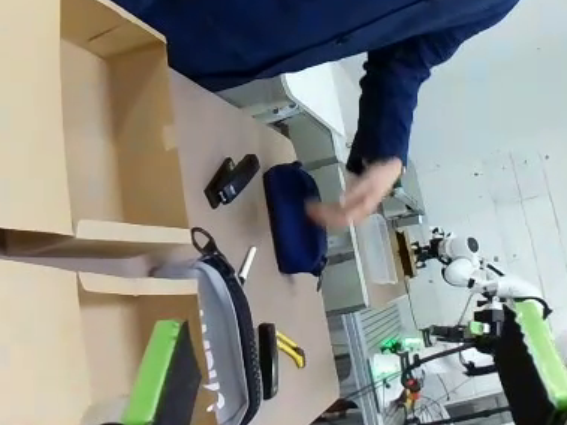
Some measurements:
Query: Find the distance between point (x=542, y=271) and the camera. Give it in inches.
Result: 134.7in.
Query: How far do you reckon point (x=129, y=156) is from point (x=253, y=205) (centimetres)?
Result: Straight line: 37.7cm.
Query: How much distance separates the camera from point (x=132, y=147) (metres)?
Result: Close to 0.606m.
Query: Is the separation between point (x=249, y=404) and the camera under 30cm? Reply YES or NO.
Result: NO
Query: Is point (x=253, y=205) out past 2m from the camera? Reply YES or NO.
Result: NO
